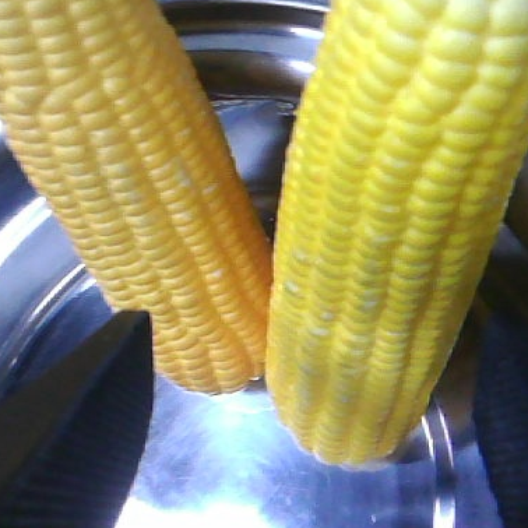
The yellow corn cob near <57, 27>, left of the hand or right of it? Left.
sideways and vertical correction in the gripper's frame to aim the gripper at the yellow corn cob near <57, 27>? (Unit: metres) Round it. 0.05m to the left, 0.05m up.
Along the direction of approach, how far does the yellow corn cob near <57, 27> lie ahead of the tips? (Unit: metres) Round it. Approximately 0.04m.
